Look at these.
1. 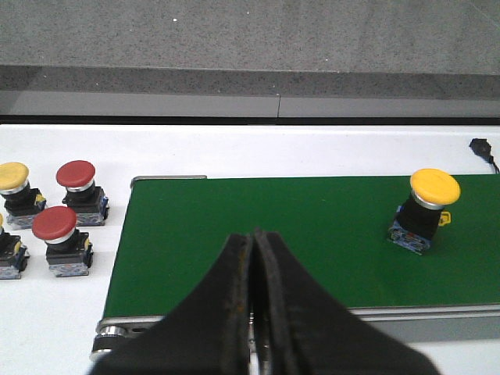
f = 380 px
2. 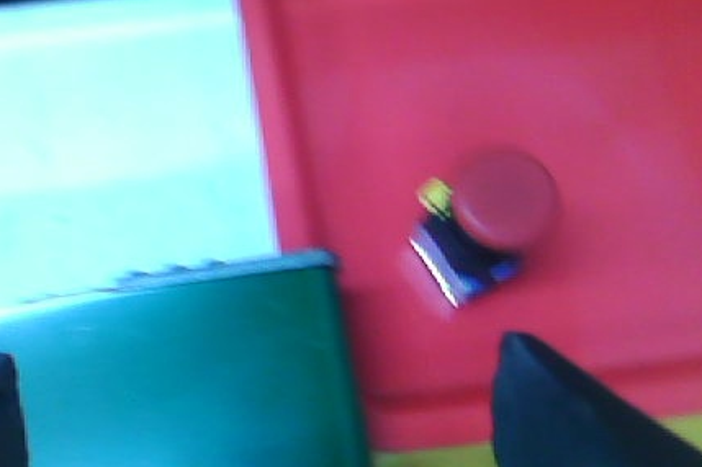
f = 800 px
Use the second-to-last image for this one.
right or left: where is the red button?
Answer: left
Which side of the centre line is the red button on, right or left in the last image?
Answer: right
